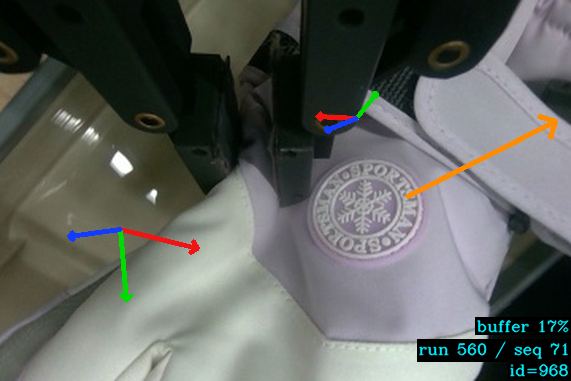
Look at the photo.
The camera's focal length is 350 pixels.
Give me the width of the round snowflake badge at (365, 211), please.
27 millimetres
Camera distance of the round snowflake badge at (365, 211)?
86 millimetres
